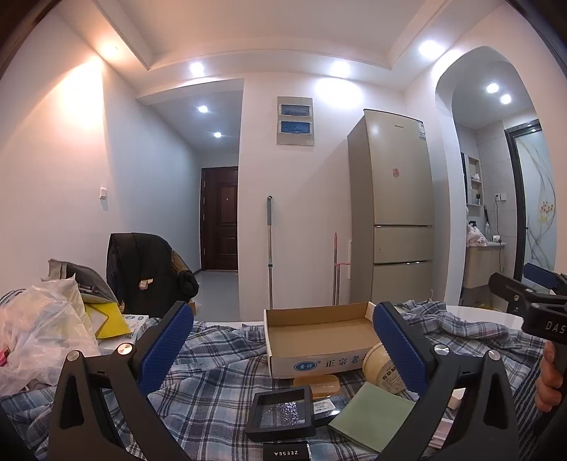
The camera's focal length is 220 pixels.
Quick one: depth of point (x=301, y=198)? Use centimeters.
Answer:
approximately 174.2 cm
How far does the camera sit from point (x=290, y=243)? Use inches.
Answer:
approximately 68.9 in
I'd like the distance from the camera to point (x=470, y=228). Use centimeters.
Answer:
approximately 140.8 cm
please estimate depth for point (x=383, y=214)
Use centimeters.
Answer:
approximately 128.0 cm
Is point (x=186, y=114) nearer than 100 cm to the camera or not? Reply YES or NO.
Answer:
NO
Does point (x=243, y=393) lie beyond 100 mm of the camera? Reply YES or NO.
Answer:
YES
